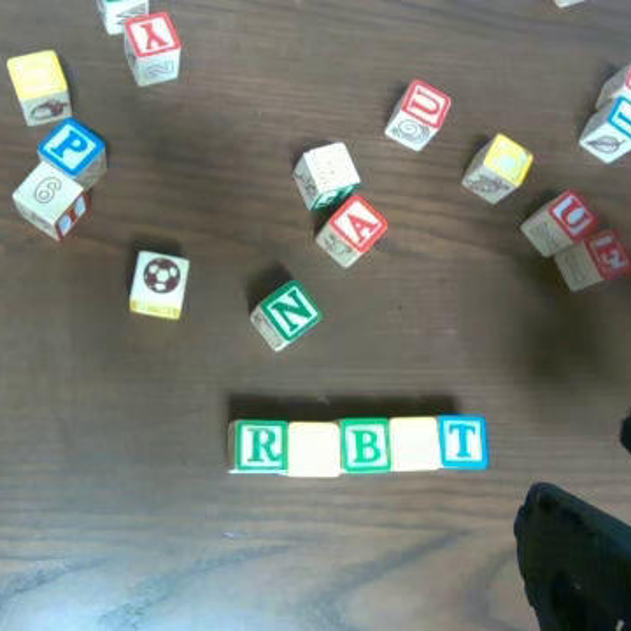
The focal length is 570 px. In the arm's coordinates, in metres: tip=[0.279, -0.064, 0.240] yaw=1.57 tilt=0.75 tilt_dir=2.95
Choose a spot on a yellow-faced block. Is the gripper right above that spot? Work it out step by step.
Yellow-faced block: pixel (312, 437)
Spot straight below the gripper: (157, 487)
Gap right in the image ~ 0.084 m
Gap up in the image ~ 0.029 m
Image right, in the arm's axes = (cos(yaw), sin(yaw)) = (cos(1.57), sin(1.57)) = (0.001, 1.000)
Image up, in the arm's axes = (-sin(yaw), cos(yaw)) = (-1.000, 0.001)
Move = gap right * image right + gap up * image up = 0.084 * (0.001, 1.000) + 0.029 * (-1.000, 0.001) = (-0.029, 0.084) m
New position = tip + move = (0.279, -0.064) + (-0.029, 0.084) = (0.250, 0.020) m
Length of the move = sqrt((-0.029)**2 + 0.084**2) = 0.089 m
Lined up (within 0.02 m)? 0.089 >= 0.02, so no
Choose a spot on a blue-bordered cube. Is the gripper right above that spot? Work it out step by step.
Blue-bordered cube: pixel (70, 148)
Spot straight below the gripper: (157, 487)
Gap right in the image ~ -0.062 m
Gap up in the image ~ 0.195 m
Image right, in the arm's axes = (cos(yaw), sin(yaw)) = (cos(1.57), sin(1.57)) = (0.001, 1.000)
Image up, in the arm's axes = (-sin(yaw), cos(yaw)) = (-1.000, 0.001)
Move = gap right * image right + gap up * image up = -0.062 * (0.001, 1.000) + 0.195 * (-1.000, 0.001) = (-0.195, -0.062) m
New position = tip + move = (0.279, -0.064) + (-0.195, -0.062) = (0.084, -0.126) m
Length of the move = sqrt((-0.195)**2 + (-0.062)**2) = 0.205 m
Lined up (within 0.02 m)? 0.205 >= 0.02, so no
